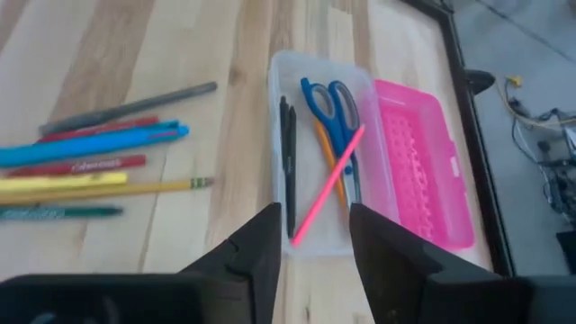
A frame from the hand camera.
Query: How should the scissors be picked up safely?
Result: They should be grasped by the handles with the blades kept closed.
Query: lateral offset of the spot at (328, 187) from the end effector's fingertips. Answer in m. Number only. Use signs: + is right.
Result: 0.030
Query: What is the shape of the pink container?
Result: It is rectangular with rounded corners.
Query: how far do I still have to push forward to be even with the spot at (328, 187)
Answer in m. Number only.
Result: 0.180
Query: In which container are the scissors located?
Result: The white container
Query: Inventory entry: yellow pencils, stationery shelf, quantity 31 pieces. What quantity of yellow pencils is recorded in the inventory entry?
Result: 31 pieces
